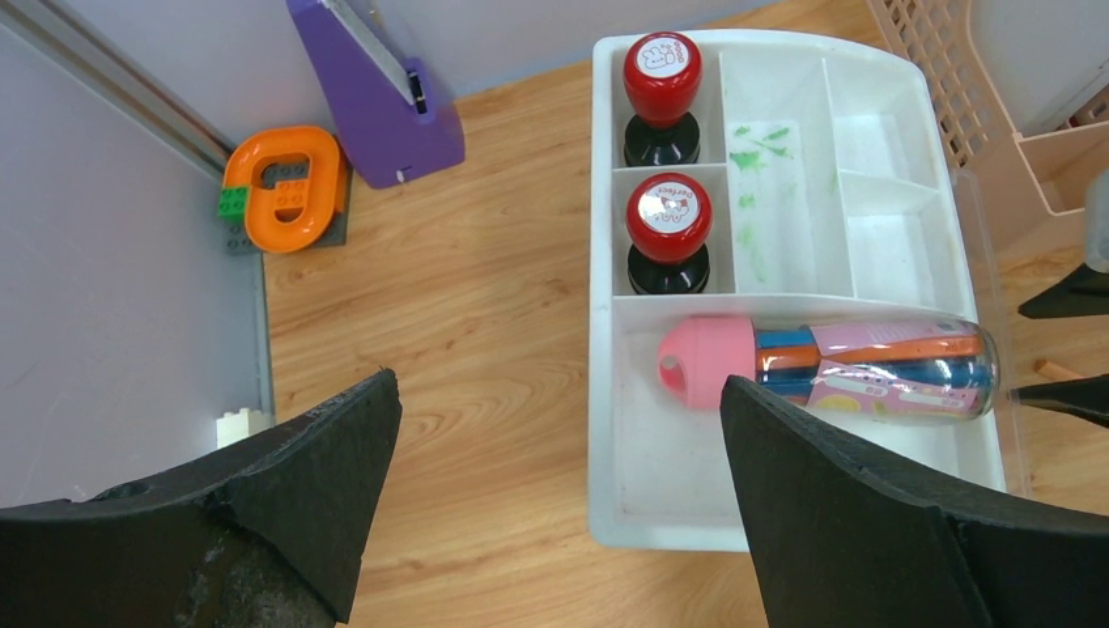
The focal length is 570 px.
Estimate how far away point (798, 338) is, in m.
0.240
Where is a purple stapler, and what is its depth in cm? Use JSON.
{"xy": [394, 111], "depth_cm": 50.2}
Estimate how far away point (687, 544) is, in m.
0.204
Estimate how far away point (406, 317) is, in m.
0.538
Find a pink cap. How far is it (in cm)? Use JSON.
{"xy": [706, 352], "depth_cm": 24.2}
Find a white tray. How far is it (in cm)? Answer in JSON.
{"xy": [837, 247], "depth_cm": 26.9}
